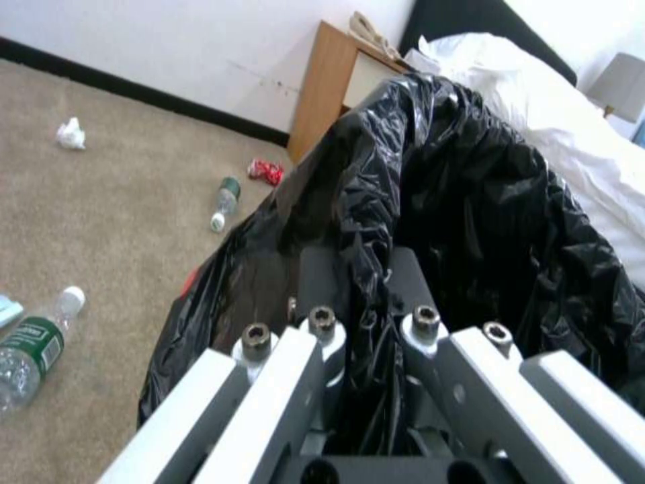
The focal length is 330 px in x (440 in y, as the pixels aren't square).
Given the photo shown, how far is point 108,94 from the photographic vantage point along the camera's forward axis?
1133 mm

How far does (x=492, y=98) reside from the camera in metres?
1.140

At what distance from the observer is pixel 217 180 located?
104.9 cm

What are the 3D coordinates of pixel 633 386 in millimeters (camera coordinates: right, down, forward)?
(173, 63, 179)

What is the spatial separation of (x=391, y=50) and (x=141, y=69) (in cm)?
91.4

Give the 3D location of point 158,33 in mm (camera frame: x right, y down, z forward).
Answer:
(-575, -537, 1141)

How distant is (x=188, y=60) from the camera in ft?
3.978

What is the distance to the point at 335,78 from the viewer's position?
48.14 inches

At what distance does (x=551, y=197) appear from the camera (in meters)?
0.198

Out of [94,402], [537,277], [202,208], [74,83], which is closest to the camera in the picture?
[537,277]

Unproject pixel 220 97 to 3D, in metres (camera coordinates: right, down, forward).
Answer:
(-0.409, -0.423, 1.312)

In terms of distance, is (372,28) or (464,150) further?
(372,28)

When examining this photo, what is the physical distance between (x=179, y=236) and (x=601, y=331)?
2.607 feet

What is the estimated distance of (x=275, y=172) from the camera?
1.158 metres

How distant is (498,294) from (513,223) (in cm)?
3.8

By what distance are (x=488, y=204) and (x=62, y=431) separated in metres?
0.554

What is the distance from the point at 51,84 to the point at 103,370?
88.1 cm

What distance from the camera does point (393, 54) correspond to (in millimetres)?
1219

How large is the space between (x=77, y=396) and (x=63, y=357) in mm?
60

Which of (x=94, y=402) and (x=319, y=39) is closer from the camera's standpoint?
(x=94, y=402)

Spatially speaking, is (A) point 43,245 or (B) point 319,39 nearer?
(A) point 43,245

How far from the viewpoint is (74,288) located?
0.542m

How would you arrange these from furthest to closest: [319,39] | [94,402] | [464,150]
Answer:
[319,39], [94,402], [464,150]
